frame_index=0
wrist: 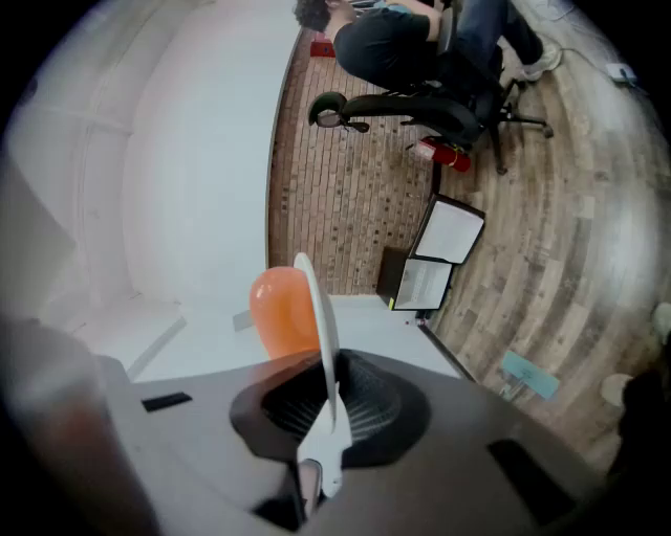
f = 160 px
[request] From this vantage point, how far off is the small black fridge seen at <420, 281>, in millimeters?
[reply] 1095 millimeters
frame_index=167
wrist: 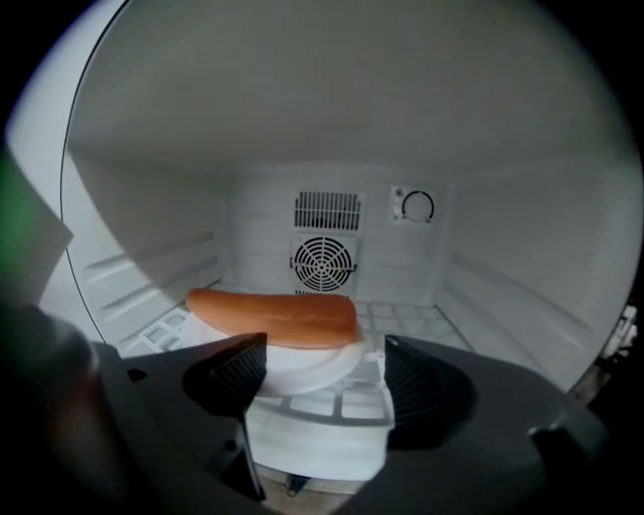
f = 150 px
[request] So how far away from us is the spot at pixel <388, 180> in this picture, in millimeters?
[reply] 183 millimeters
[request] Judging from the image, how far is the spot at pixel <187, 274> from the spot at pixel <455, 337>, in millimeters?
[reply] 367 millimeters
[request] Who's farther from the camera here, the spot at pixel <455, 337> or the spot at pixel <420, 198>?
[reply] the spot at pixel <420, 198>
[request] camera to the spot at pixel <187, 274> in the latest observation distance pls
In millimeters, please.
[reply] 174 millimeters
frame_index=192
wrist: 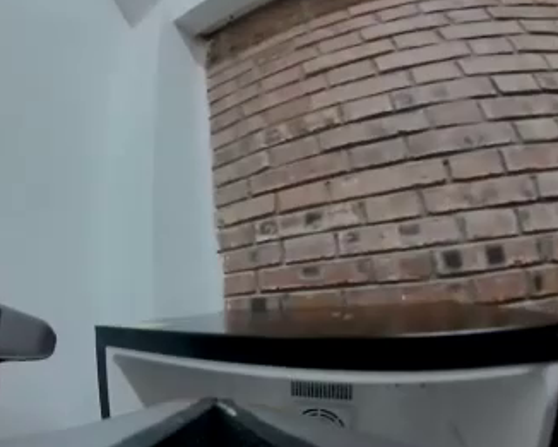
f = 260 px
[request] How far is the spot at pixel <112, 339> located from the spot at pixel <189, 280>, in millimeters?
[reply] 324 millimeters
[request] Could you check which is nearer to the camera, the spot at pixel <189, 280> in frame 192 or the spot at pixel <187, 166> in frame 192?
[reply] the spot at pixel <189, 280> in frame 192
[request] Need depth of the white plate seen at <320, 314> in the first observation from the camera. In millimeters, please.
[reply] 98 millimeters
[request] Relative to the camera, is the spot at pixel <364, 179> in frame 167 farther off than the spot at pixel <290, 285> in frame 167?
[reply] no
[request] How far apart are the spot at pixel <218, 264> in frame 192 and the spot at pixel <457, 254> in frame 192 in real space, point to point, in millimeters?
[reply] 511 millimeters
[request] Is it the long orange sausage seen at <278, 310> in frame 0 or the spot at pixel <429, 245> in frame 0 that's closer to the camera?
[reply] the long orange sausage seen at <278, 310> in frame 0
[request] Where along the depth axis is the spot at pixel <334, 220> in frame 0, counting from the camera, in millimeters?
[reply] 1206 millimeters
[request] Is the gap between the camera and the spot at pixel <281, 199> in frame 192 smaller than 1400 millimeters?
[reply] yes
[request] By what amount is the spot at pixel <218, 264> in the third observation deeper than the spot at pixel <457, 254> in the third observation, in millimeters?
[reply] 164 millimeters
